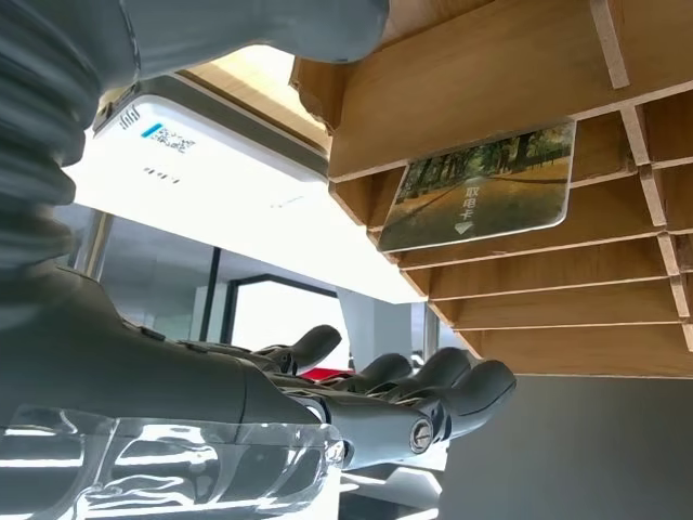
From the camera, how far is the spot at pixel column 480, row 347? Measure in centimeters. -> 22.9
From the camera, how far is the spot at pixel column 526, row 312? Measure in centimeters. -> 19.4
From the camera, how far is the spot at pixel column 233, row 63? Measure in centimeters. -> 24.4
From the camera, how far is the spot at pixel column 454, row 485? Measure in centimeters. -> 30.2
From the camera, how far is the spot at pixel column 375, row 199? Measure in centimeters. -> 18.0
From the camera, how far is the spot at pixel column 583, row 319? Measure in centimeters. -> 17.6
